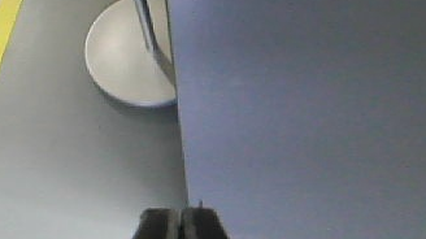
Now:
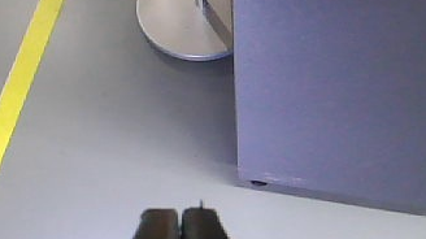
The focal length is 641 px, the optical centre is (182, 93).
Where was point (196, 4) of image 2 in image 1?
[146, 48]
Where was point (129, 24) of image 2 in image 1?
[77, 67]
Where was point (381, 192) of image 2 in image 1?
out of view
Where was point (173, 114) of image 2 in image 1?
[124, 164]
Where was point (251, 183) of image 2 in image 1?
hidden
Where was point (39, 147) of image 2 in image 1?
out of view
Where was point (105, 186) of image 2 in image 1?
out of view
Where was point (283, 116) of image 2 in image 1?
[234, 184]
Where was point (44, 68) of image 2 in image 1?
out of view
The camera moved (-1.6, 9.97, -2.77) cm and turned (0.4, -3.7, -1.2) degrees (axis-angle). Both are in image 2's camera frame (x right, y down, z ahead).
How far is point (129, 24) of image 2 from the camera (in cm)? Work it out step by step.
Match in image 1: (77, 67)
Lens distortion: small
Corrected for the turn = (77, 67) rotated by (-0.4, 3.7, 1.2) degrees = (120, 70)
Disparity in y = 70 - 24 = 46 px
Pixels from centre = 70 - 93 = -23 px
Depth = (focal length * move down - pixels from centre * move ahead) / disparity = (641 * 9.97 - (-23) * (-2.77)) / 46 = (6390.77 - 63.71) / 46 = 6327.06 / 46 = 137.5 cm
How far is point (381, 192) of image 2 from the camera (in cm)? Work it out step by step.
Match in image 1: out of view, so can't triangulate
Estimated depth: about 104.6 cm
